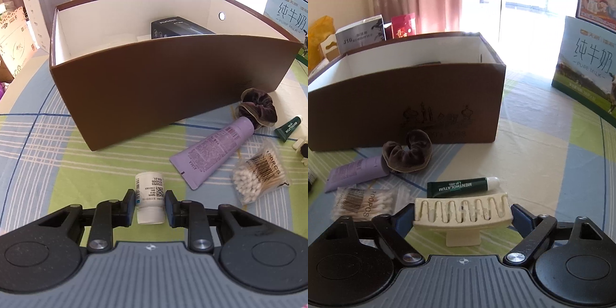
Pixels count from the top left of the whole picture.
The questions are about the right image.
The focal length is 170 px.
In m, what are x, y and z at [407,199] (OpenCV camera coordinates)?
(-0.062, 0.050, 0.189)

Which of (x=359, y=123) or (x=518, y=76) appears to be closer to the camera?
(x=359, y=123)

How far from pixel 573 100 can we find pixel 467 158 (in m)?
0.316

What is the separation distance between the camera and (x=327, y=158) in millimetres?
244

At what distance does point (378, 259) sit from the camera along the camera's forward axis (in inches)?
1.97

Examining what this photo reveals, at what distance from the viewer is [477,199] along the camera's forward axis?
13.3 cm

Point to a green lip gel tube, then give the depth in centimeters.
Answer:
(462, 187), 19.3 centimeters

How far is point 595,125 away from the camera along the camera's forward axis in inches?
11.50

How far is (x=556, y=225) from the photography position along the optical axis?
0.081 m

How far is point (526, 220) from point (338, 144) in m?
0.290

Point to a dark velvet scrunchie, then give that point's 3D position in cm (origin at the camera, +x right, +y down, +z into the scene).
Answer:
(407, 154), at (-6.2, 0.0, 19.6)

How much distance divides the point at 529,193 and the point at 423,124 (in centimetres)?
15.8

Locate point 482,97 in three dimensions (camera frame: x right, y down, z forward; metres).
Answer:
(0.024, -0.066, 0.198)

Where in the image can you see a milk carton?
(606, 76)

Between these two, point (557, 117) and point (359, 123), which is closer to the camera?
point (359, 123)

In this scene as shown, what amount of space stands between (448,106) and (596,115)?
34.6cm

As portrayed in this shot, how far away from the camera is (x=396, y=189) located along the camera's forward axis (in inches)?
7.70

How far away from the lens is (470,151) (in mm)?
245

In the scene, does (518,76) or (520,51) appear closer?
(518,76)

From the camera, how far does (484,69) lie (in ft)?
0.559
